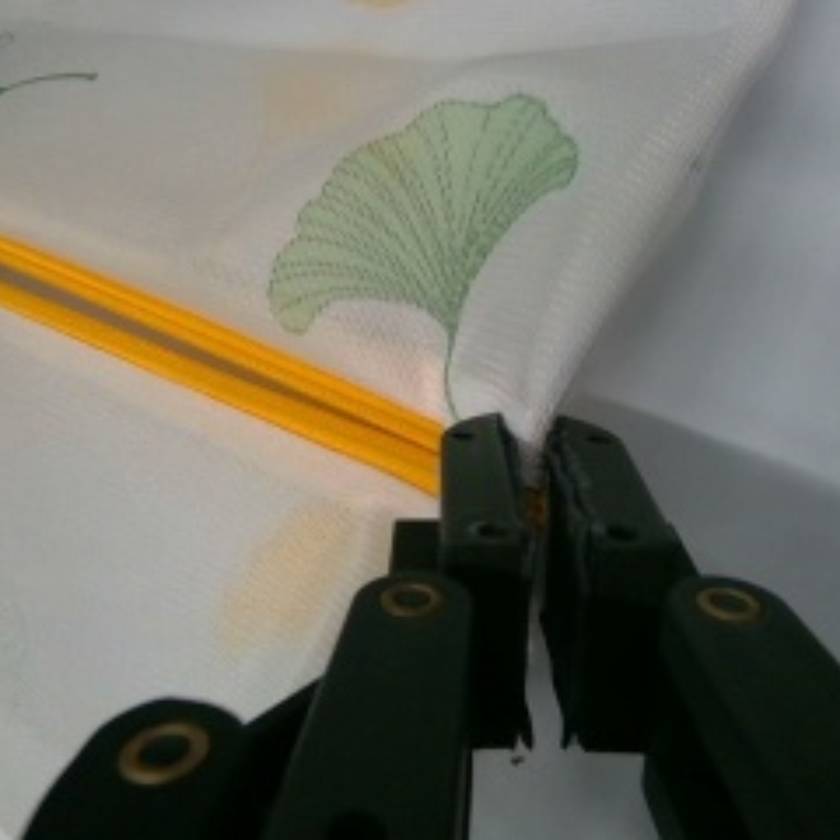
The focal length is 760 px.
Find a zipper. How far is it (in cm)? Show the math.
Location: (145, 330)
Endpoints: (131, 362), (159, 297)
Apparent size = sqrt((159 - 131)^2 + (362 - 297)^2) = 71 px
Real size ≈ 1.4 cm
Distance from the camera = focal length * real size / apparent size = 760 * 1.4 / 71 = 15.0 cm
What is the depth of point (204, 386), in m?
0.131
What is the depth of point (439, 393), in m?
0.102
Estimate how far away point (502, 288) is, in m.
0.103
